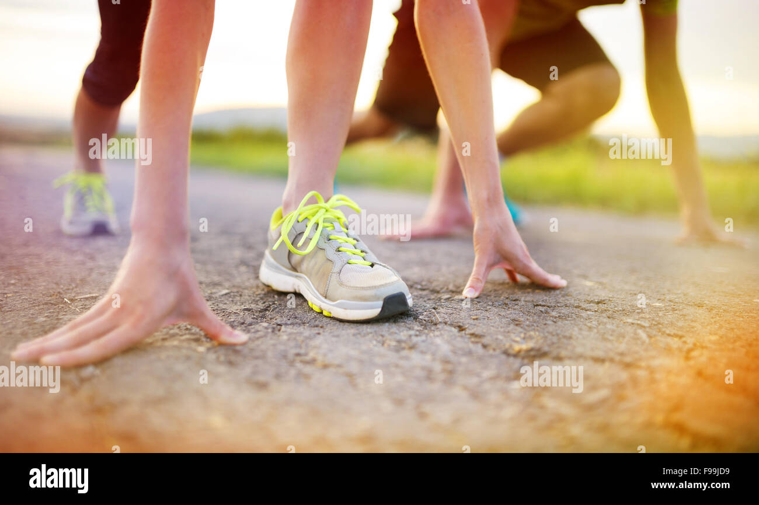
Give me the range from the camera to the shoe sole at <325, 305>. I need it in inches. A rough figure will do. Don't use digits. Thirty-six inches.
